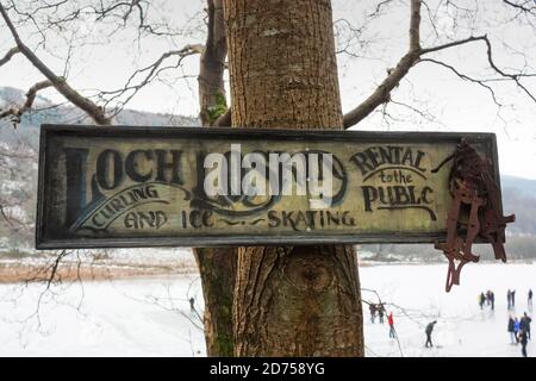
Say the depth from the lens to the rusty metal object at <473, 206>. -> The distance between the lens and the rusty metal object at <473, 206> is 174 cm.
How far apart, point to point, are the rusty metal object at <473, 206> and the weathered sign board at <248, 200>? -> Measured in 3D, the distance from the rusty metal object at <473, 206> to the weathered sign board at <248, 200> is 55 cm.
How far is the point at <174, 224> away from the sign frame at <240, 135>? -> The real-world distance between the point at <174, 224> and the sign frame at <240, 135> is approximately 27 cm.
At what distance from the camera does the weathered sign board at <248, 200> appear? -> The weathered sign board at <248, 200> is at a depth of 169 cm.
